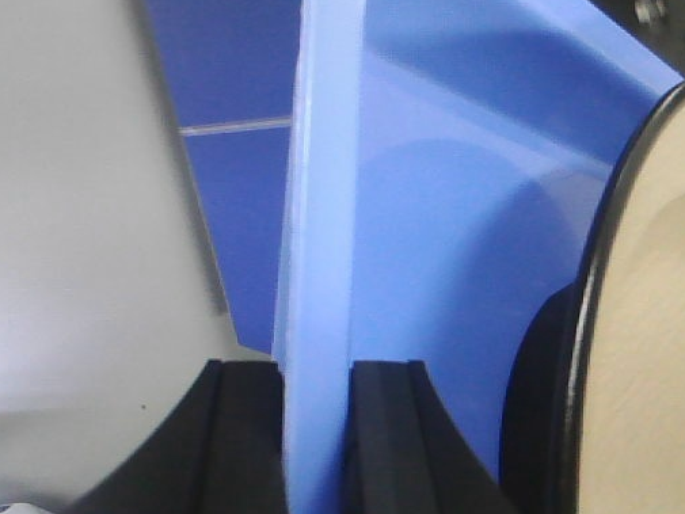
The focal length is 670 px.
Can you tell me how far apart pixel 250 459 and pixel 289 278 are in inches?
1.38

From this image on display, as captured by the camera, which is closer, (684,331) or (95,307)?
(684,331)

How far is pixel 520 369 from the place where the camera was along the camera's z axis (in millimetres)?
219

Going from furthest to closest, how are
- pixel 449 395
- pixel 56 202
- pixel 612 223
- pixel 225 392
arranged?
1. pixel 56 202
2. pixel 449 395
3. pixel 612 223
4. pixel 225 392

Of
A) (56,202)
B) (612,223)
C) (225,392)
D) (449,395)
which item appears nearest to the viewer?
(225,392)

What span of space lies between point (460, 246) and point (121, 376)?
39.51 inches

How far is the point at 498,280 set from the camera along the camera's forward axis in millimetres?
215

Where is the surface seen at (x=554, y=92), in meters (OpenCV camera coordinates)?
(0.065, -0.051, 0.208)

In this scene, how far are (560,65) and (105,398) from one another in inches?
41.02

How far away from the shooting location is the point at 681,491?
230mm

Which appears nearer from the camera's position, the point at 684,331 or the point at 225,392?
the point at 225,392

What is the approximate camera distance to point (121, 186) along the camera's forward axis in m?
1.080

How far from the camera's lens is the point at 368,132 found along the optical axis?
180 mm

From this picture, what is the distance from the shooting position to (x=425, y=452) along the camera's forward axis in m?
0.089

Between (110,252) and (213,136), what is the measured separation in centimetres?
29.0

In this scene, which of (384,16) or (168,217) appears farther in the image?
(168,217)

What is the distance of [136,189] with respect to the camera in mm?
1093

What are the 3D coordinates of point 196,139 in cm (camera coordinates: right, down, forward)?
(-21.5, -17.3, 97.1)

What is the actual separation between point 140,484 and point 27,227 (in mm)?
1022

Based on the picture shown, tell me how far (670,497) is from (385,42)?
17.3cm

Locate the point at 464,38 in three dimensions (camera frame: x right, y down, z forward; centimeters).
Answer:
(3.2, -5.7, 17.6)

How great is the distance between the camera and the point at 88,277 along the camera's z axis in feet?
3.533

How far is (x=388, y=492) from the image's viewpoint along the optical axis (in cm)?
8.0
